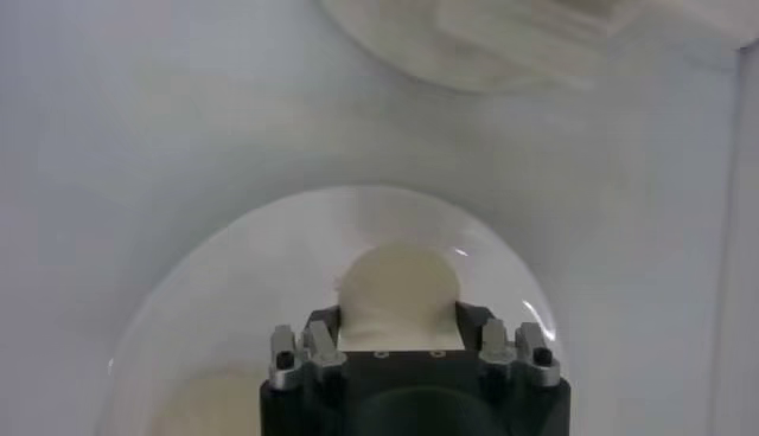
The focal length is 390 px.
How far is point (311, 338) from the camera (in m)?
0.172
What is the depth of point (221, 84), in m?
0.254
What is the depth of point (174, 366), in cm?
23.0
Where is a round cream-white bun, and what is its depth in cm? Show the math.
Position in the image: (397, 290)
Endpoints: (338, 296), (459, 296)
Size in the image = 459 − 338 = 121 px
Actual size ≈ 7.0 cm
Distance from the camera = focal length × actual size / size in the image = 390 × 7.0 / 121 = 22.6 cm
